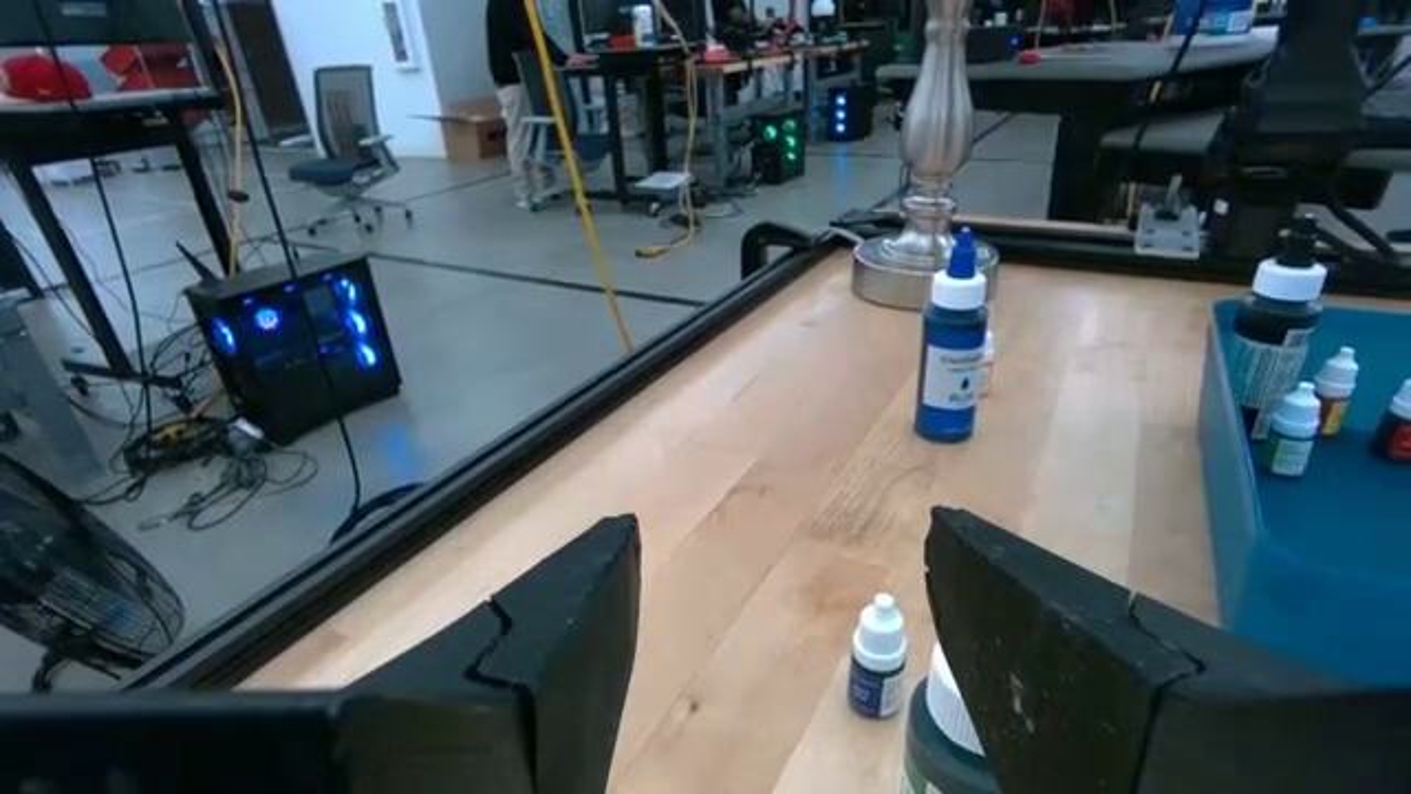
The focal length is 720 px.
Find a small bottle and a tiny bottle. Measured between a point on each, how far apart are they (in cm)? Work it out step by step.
Small bottle: at (878, 638), depth ≈ 23.4 cm
Tiny bottle: at (1334, 382), depth ≈ 36.5 cm
Gap in the image plane ≈ 28.2 cm
Depth gap = 36.5 - 23.4 = 13.1 cm
Total distance = sqrt(gap in the image plane^2 + depth gap^2) = sqrt(28.2^2 + 13.1^2) = 31.1 cm
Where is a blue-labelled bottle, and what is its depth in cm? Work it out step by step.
Position in the image: (957, 318)
Edge pixels: (944, 442), (964, 229)
Apparent size = sqrt((964 - 944)^2 + (442 - 229)^2) = 214 px
Physical size ≈ 11.8 cm
Depth = focal length * physical size / apparent size = 720 * 11.8 / 214 = 39.7 cm
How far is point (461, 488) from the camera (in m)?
0.366
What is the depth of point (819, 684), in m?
0.257
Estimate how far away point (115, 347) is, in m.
2.076
